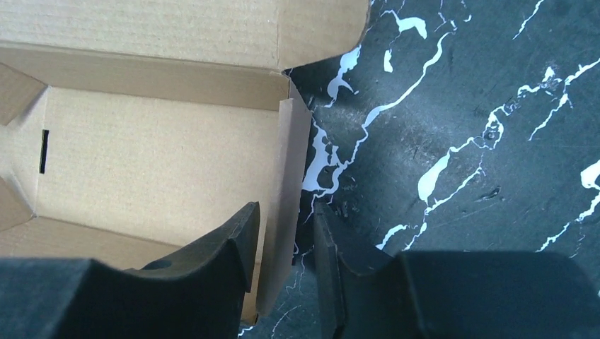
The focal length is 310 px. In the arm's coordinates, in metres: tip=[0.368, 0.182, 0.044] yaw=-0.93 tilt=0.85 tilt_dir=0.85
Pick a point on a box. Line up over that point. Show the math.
Box: at (290, 176)
Where the gripper would land: (284, 208)
Error right in the image: about 0.007 m
Error up in the image: about 0.016 m
Image right, in the arm's axes = (cos(yaw), sin(yaw)) = (cos(-0.93), sin(-0.93)) = (0.598, -0.802)
Image up, in the arm's axes = (-sin(yaw), cos(yaw)) = (0.802, 0.598)
Move = error right * image right + error up * image up = 0.007 * (0.598, -0.802) + 0.016 * (0.802, 0.598) = (0.017, 0.004) m
New position = tip + move = (0.368, 0.182) + (0.017, 0.004) = (0.385, 0.186) m
Distance to move = sqrt(0.017^2 + 0.004^2) = 0.017 m
Lined up to begin with (within 0.02 m)? 0.017 < 0.02, so yes
